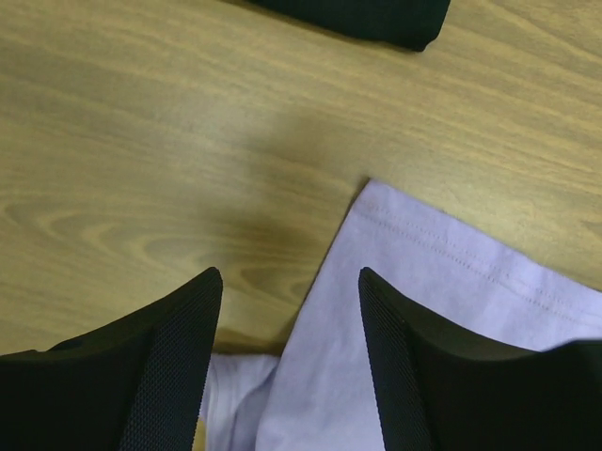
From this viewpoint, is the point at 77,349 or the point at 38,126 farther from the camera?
the point at 38,126

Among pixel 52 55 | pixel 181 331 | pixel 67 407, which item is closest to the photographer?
pixel 67 407

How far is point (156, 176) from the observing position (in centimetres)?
17.6

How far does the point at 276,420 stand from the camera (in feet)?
0.68

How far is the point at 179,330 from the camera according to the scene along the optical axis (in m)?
0.10

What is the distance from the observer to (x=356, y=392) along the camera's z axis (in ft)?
0.67

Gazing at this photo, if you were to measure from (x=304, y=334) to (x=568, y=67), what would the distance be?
0.19 meters

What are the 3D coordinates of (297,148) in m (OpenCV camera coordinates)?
(-0.003, -0.039, 0.177)

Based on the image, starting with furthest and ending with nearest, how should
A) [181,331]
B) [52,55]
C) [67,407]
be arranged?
[52,55]
[181,331]
[67,407]

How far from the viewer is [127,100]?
0.551ft

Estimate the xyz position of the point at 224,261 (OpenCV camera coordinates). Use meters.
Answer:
(-0.040, 0.016, 0.186)

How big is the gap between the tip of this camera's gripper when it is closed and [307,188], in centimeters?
5.0

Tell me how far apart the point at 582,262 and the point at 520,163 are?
0.07 metres

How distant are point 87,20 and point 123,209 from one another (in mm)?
85

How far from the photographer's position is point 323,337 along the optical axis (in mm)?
198

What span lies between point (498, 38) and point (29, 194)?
0.23m

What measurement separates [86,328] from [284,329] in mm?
103

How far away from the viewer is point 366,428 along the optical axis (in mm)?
210

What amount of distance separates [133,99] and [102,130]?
0.02m

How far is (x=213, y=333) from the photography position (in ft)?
0.43

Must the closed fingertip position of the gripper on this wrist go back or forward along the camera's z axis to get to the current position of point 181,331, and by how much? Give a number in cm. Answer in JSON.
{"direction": "back", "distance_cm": 5.2}

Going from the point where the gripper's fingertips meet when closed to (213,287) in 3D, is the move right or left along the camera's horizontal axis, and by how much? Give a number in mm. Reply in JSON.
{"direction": "left", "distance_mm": 27}

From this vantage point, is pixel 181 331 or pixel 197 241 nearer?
pixel 181 331

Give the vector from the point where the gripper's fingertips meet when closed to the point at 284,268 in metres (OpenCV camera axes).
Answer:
(-0.004, 0.003, 0.039)

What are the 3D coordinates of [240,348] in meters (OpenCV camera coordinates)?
(-0.034, 0.063, 0.196)

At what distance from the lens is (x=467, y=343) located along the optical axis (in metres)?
0.07
